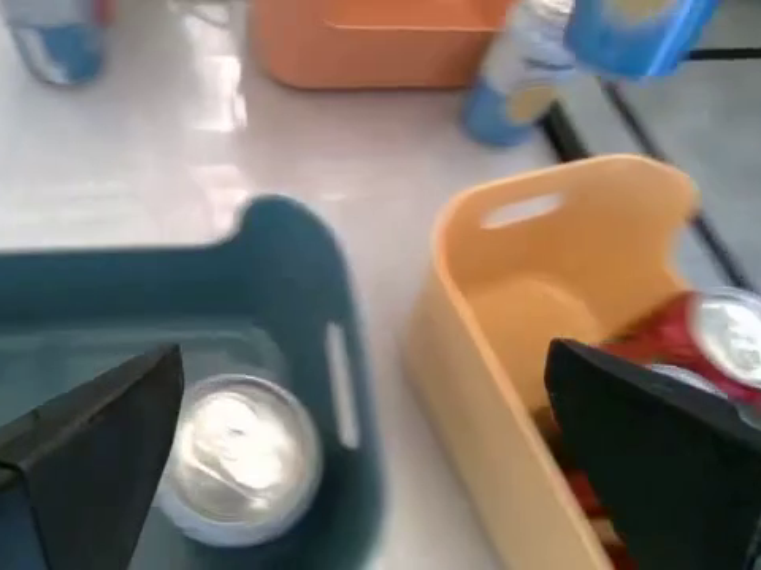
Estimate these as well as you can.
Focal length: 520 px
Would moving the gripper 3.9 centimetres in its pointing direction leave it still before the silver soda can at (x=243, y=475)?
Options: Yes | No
Yes
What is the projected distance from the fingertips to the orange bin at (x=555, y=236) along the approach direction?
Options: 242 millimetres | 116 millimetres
242 millimetres
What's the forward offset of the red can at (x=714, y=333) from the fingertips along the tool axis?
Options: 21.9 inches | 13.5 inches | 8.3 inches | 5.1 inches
5.1 inches
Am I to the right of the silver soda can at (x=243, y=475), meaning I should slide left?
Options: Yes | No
Yes
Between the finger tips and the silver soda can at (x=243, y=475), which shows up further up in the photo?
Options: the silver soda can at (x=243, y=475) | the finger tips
the finger tips
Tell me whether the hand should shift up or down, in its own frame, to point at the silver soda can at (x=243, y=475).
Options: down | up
down
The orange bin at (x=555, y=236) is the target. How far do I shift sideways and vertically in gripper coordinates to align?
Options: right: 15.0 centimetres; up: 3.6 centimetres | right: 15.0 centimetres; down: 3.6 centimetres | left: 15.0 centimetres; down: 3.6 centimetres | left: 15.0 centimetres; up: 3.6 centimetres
right: 15.0 centimetres; down: 3.6 centimetres
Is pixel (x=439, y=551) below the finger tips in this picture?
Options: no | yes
yes
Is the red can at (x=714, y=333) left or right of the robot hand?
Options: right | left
right
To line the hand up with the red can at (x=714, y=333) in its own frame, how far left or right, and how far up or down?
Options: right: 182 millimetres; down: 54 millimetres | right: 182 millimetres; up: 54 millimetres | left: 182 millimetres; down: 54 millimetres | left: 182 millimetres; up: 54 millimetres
right: 182 millimetres; down: 54 millimetres
